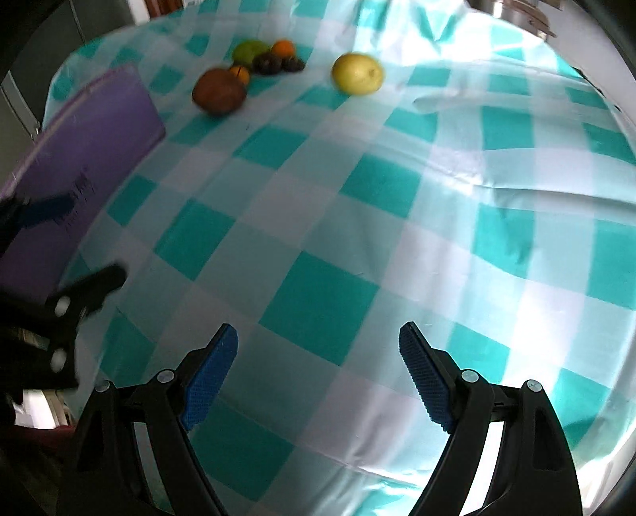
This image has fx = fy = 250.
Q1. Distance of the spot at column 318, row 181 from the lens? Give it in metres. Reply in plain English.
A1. It's about 0.188 m away.

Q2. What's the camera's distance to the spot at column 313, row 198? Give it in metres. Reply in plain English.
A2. The spot at column 313, row 198 sits about 0.181 m away.

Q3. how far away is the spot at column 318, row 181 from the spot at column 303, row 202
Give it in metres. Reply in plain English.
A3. Roughly 0.024 m in a straight line.

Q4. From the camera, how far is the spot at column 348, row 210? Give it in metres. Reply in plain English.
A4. Roughly 0.176 m from the viewpoint.

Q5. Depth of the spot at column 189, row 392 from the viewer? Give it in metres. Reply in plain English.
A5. 0.064 m.

